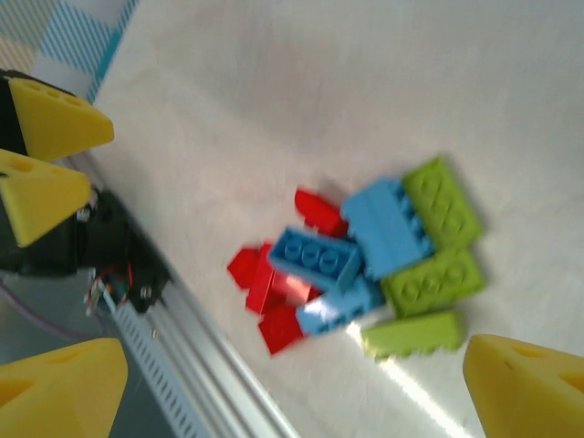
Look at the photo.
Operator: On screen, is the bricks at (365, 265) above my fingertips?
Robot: yes
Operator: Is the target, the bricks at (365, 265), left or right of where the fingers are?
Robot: right
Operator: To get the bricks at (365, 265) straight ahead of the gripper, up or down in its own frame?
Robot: down
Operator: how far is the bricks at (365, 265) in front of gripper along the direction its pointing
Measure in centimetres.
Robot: 15.2 centimeters
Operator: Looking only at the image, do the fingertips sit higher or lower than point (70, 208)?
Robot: lower
